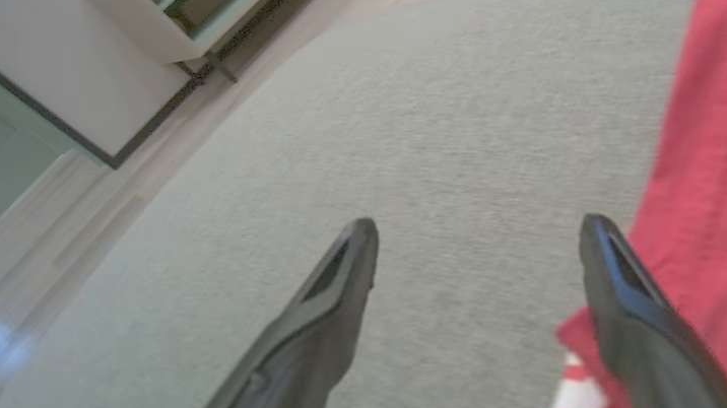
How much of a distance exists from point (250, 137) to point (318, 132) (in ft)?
0.38

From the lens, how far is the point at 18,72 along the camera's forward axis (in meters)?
1.88

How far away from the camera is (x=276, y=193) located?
0.34 meters

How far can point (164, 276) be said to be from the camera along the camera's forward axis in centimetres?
37.6

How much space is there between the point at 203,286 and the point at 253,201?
0.07m

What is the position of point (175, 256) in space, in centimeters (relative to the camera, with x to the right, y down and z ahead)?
(-13.0, 3.7, 38.7)

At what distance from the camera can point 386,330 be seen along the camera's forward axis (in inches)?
7.35

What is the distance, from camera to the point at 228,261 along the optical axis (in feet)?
1.05

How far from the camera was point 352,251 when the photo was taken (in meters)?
0.10

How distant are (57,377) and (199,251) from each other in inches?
5.29

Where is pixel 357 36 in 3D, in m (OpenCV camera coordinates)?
(-0.004, -0.152, 0.459)

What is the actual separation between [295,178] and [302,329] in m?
0.25

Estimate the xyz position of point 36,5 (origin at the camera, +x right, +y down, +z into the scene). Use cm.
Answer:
(-107.0, -66.1, 185.7)

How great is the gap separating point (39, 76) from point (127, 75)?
0.27 meters

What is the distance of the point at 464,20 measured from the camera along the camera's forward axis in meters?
0.33

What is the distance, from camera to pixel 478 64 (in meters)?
0.28

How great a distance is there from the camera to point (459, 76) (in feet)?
0.93
